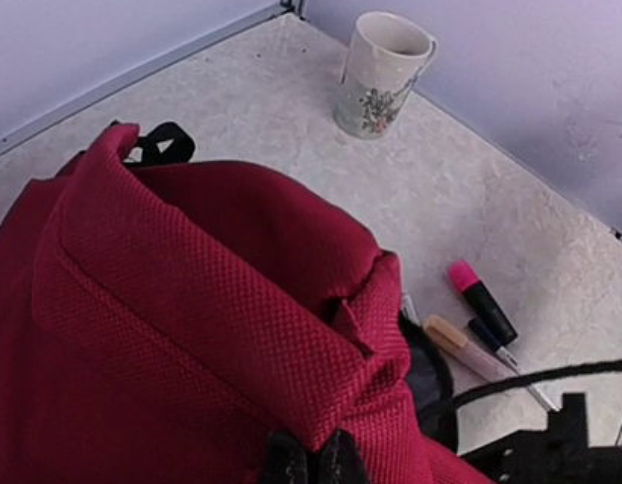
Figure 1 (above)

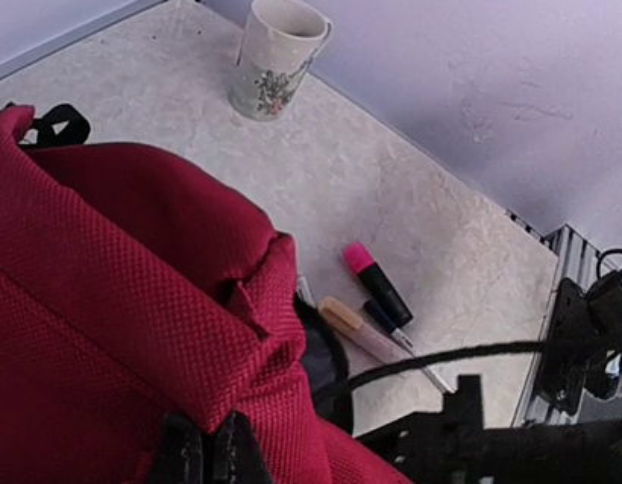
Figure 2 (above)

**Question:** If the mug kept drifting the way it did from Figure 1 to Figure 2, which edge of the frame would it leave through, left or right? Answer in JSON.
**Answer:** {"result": "left"}

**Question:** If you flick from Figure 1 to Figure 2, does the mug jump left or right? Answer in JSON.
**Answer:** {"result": "left"}

